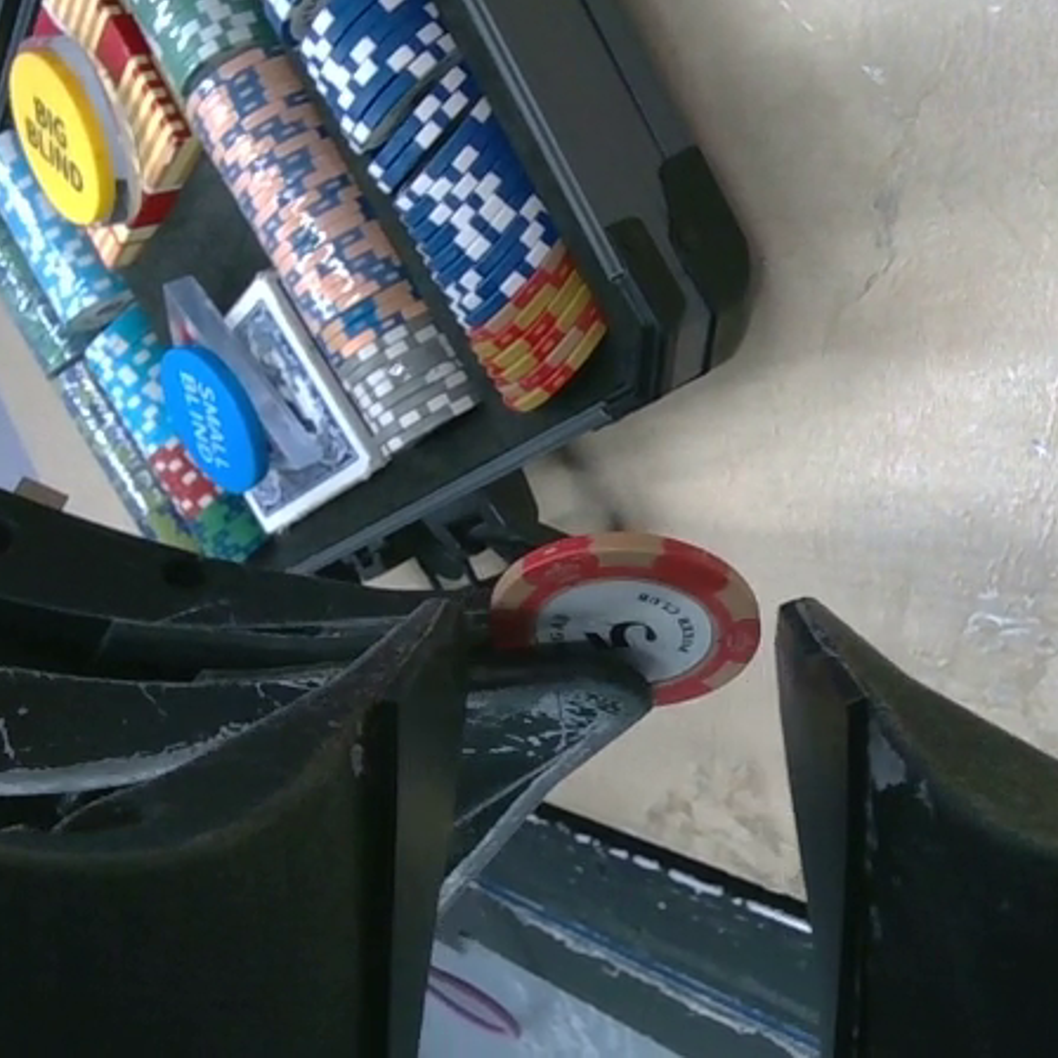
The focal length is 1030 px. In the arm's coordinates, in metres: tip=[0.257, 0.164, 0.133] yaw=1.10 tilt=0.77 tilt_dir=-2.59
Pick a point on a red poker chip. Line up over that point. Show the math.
Red poker chip: pixel (624, 591)
Going straight down, the gripper lands at: (622, 613)
Gap right in the picture: about 0.001 m
Gap up in the picture: about 0.005 m
Picture right, in the arm's axes = (cos(yaw), sin(yaw)) = (cos(1.10), sin(1.10)) = (0.454, 0.891)
Picture up, in the arm's axes = (-sin(yaw), cos(yaw)) = (-0.891, 0.454)
Move = gap right * picture right + gap up * picture up = 0.001 * (0.454, 0.891) + 0.005 * (-0.891, 0.454) = (-0.004, 0.003) m
Goal = tip + move = (0.257, 0.164) + (-0.004, 0.003) = (0.253, 0.167) m
Length of the move = sqrt((-0.004)^2 + 0.003^2) = 0.005 m
Lined up already (within 0.02 m)? 0.005 < 0.02, so yes
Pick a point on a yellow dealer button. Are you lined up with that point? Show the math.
Yellow dealer button: pixel (60, 131)
Going straight down, the gripper lands at: (622, 613)
Gap right in the picture: about -0.253 m
Gap up in the picture: about 0.035 m
Picture right, in the arm's axes = (cos(yaw), sin(yaw)) = (cos(1.10), sin(1.10)) = (0.454, 0.891)
Picture up, in the arm's axes = (-sin(yaw), cos(yaw)) = (-0.891, 0.454)
Move = gap right * picture right + gap up * picture up = -0.253 * (0.454, 0.891) + 0.035 * (-0.891, 0.454) = (-0.146, -0.210) m
Goal = tip + move = (0.257, 0.164) + (-0.146, -0.210) = (0.111, -0.046) m
Length of the move = sqrt((-0.146)^2 + (-0.210)^2) = 0.256 m
Lined up (within 0.02 m)? 0.256 >= 0.02, so no
